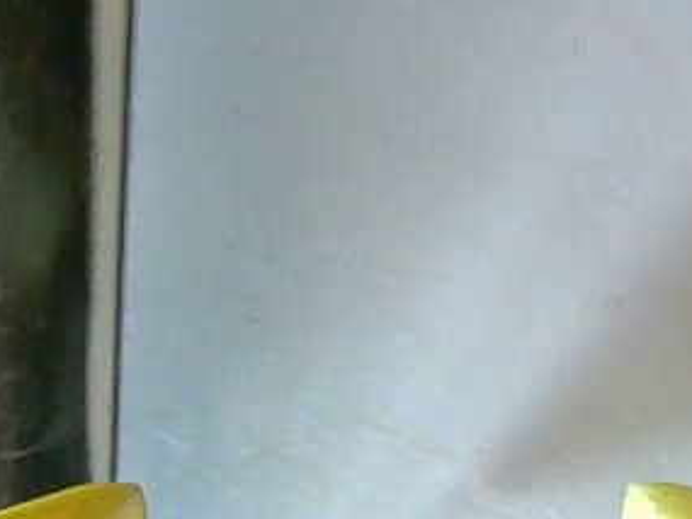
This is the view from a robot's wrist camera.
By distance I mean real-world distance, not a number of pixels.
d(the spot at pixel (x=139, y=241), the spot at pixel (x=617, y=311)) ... 10.6 centimetres.
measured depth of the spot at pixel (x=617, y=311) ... 14.5 centimetres.
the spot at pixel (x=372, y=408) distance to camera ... 17.4 centimetres.
